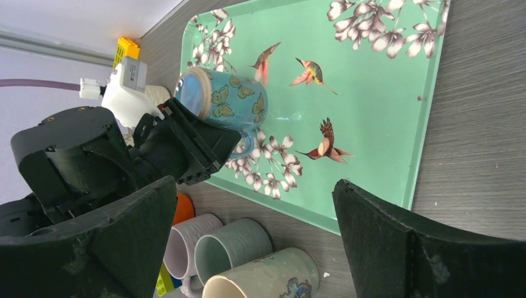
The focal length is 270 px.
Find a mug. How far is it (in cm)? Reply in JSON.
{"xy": [226, 103], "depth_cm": 35.0}
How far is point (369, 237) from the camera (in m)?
0.102
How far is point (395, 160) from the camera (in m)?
0.297
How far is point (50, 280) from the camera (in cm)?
6.0
